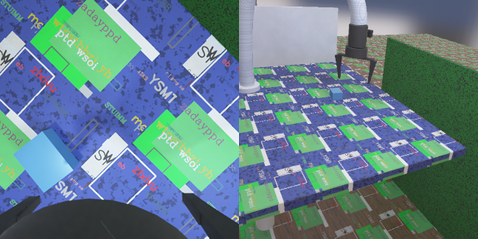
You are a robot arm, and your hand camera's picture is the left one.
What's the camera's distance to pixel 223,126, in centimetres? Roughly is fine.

22 cm.

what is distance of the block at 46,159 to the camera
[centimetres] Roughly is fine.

20 cm.

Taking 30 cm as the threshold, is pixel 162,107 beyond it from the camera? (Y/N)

N.

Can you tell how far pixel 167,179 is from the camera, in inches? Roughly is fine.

9 in.

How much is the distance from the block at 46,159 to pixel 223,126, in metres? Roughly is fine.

0.19 m.

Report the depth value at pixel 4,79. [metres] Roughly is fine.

0.22 m.

